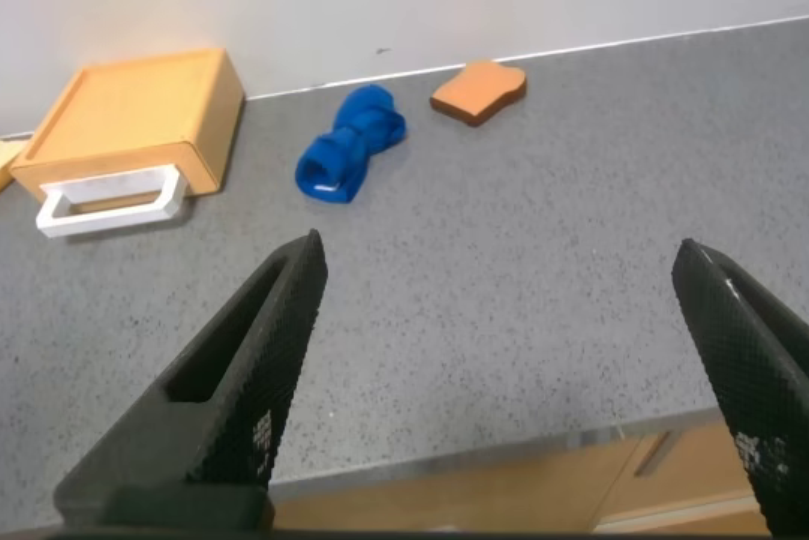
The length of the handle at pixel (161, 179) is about 15.5 cm.
